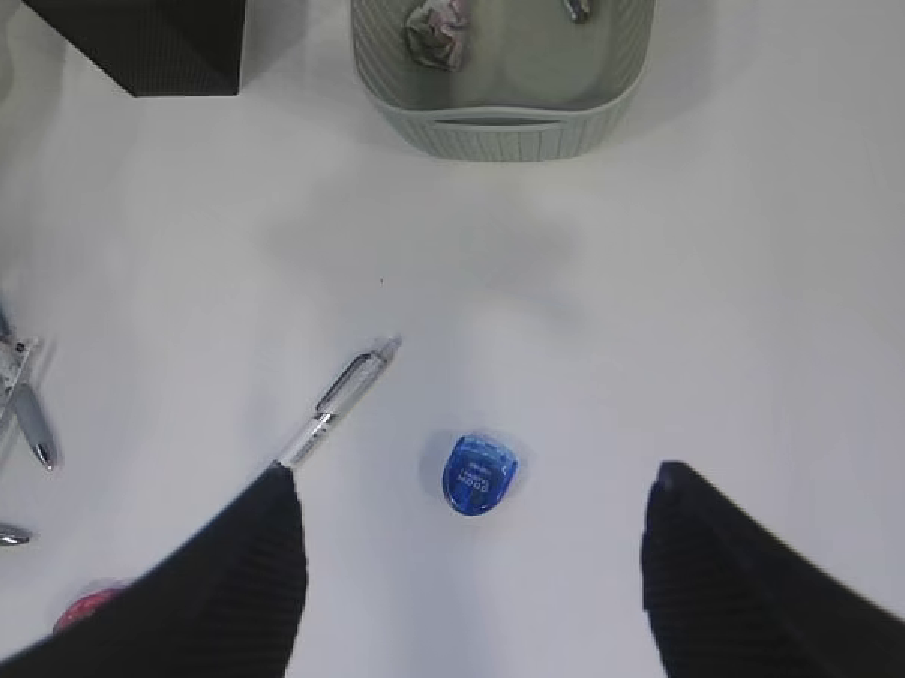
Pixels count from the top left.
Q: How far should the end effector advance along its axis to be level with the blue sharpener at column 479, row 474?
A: 23.2cm more.
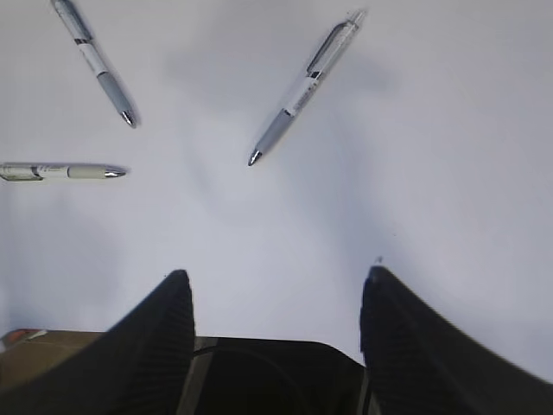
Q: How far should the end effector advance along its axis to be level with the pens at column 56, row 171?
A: 27.6cm more.
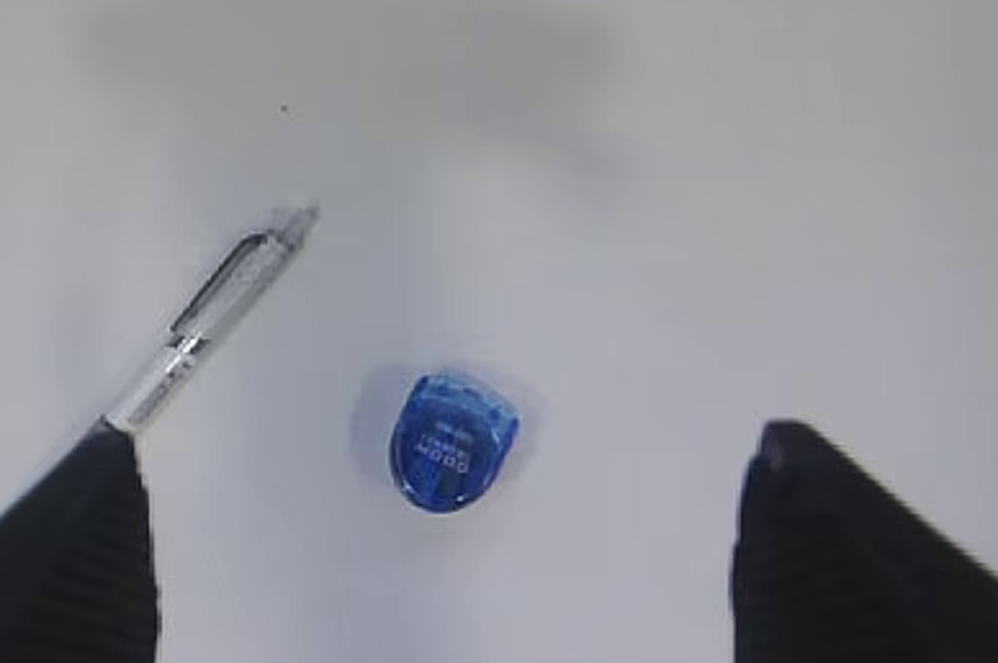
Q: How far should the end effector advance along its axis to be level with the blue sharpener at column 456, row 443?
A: 23.2cm more.
